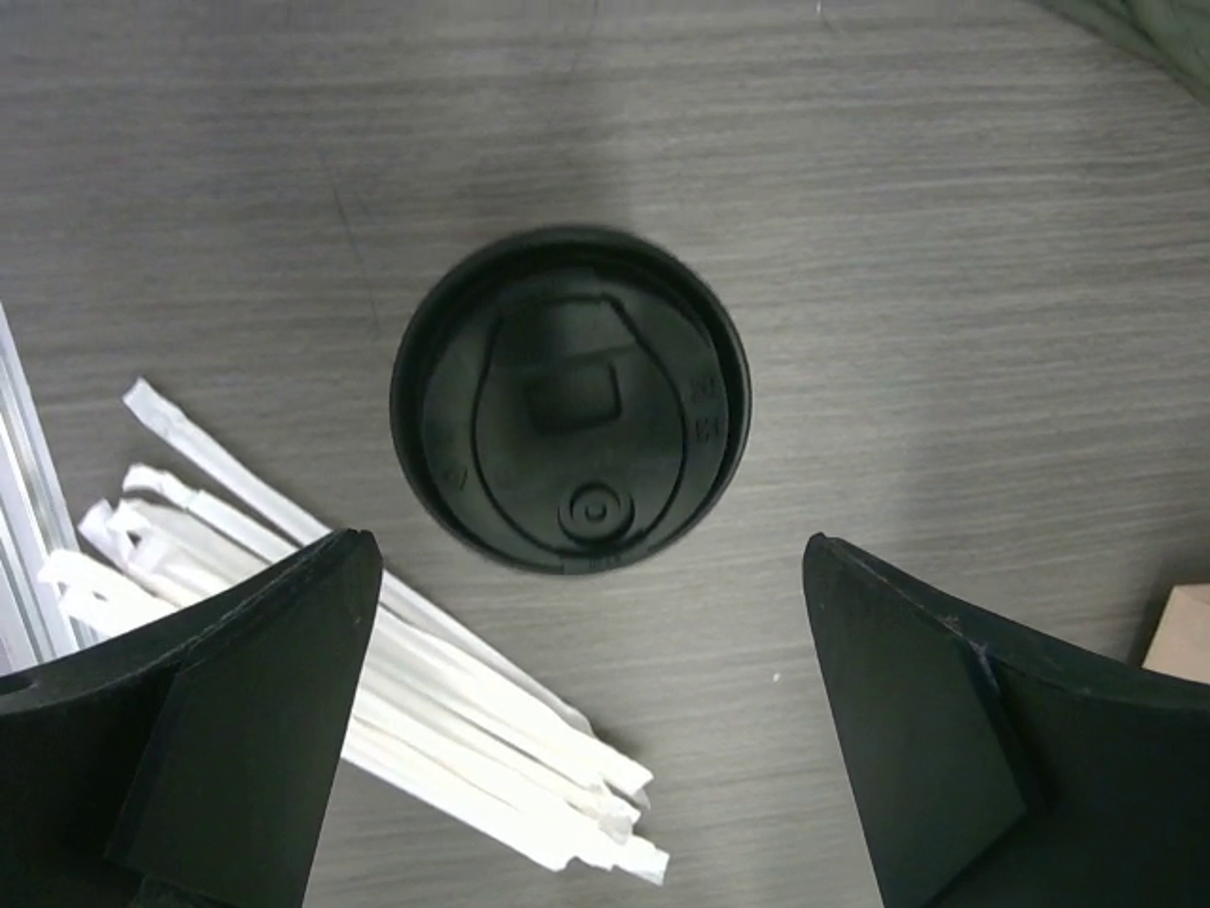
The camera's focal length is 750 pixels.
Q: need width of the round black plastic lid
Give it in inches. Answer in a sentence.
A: Edge to edge, the round black plastic lid spans 3.3 inches.
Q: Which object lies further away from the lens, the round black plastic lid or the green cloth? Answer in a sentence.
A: Between the round black plastic lid and the green cloth, the object deeper in the scene is the green cloth.
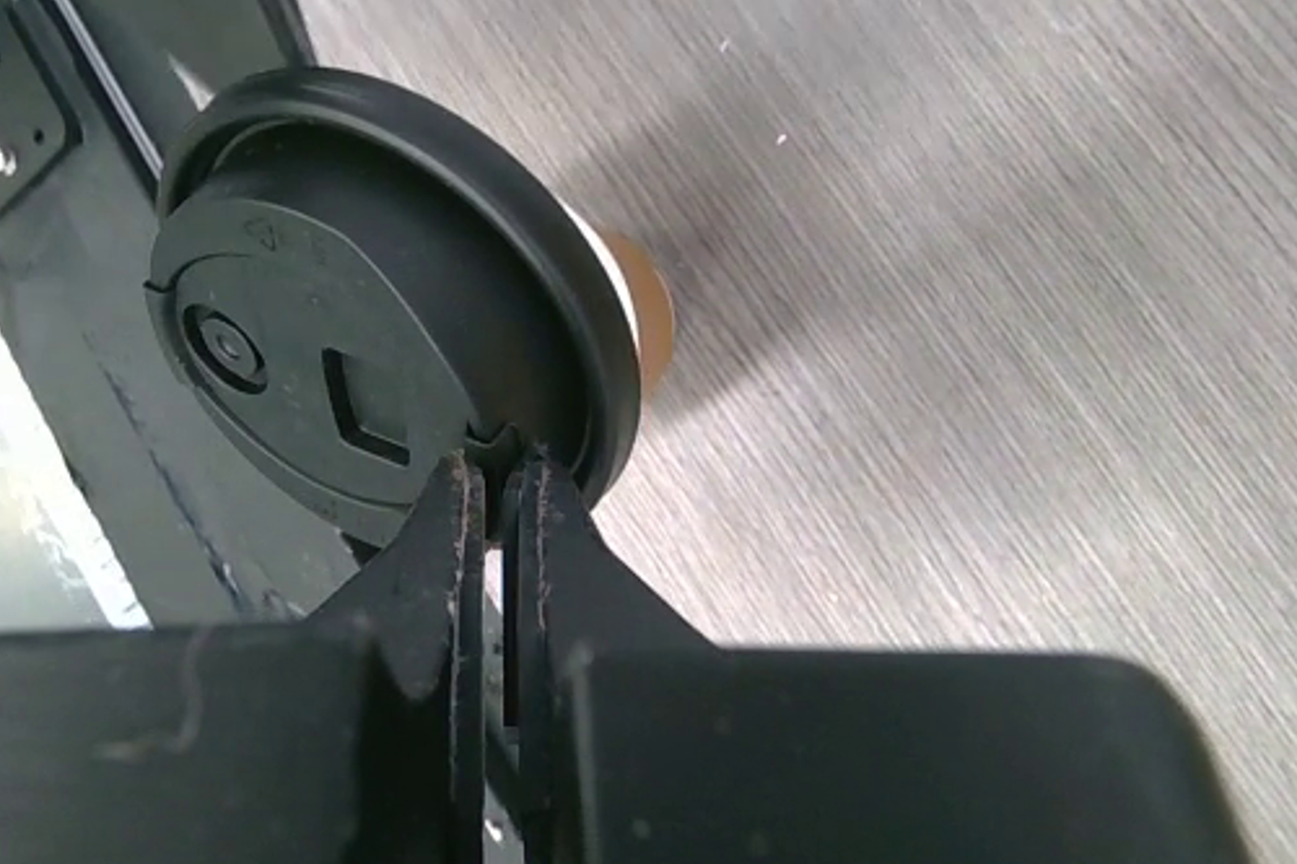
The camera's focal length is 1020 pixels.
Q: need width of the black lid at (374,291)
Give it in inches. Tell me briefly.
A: Edge to edge, the black lid at (374,291) spans 2.7 inches.
